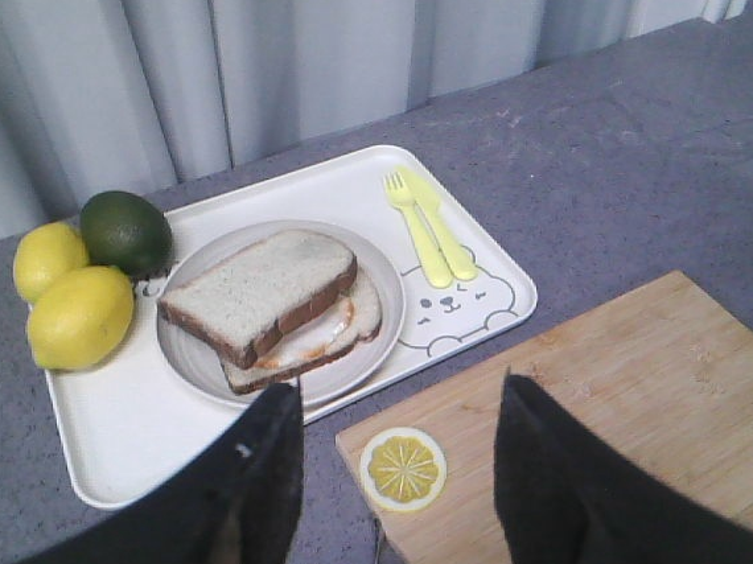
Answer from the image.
### How about the bread @ (266, 291), does it exceed 0.3 m across? (Y/N)
N

### What's the distance to the plate from the camera position?
That's 0.500 m.

### how far apart the bread @ (266, 291) and the plate @ (189, 357)
Best guess: 0.081 m.

